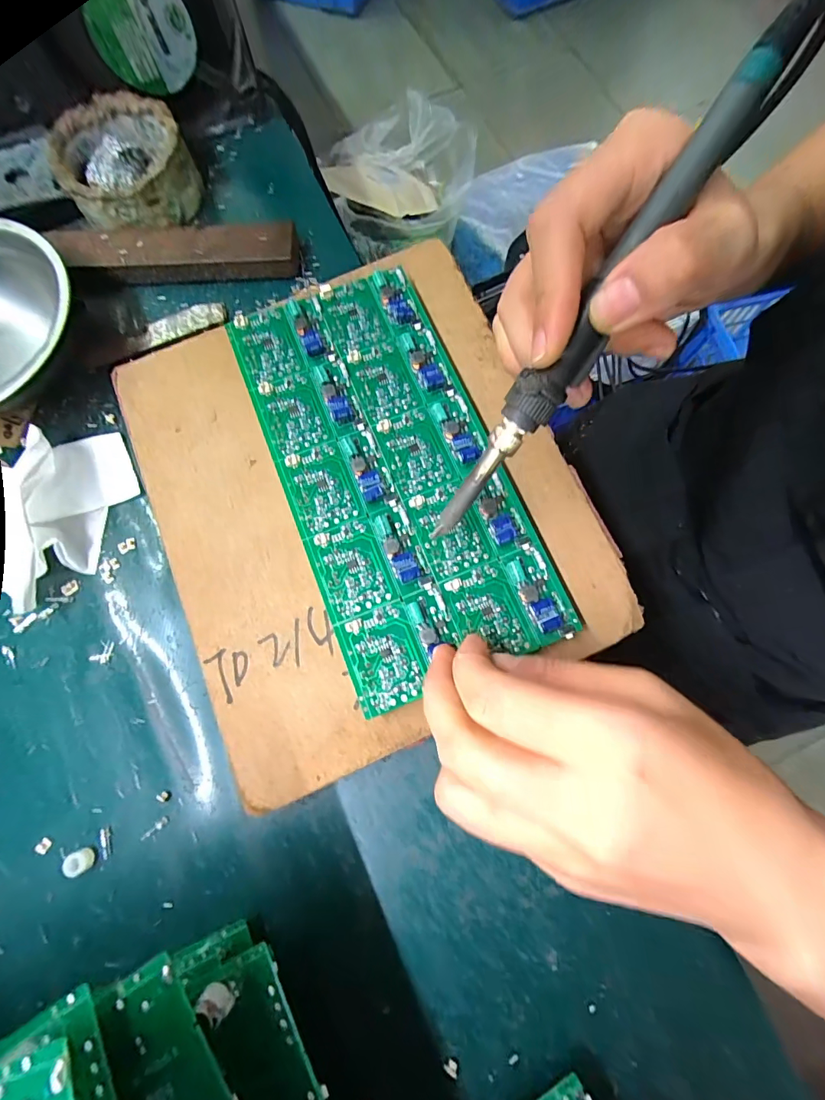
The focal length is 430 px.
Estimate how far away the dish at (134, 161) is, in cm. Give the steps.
Edge pixels: (48, 162), (195, 163)
Physical span ~ 9.9 cm
Span in pixels = sqrt((195 - 48)**2 + (163 - 162)**2) = 147 px
Depth = focal length * physical span / span in pixels = 430 * 9.9 / 147 = 29.0 cm
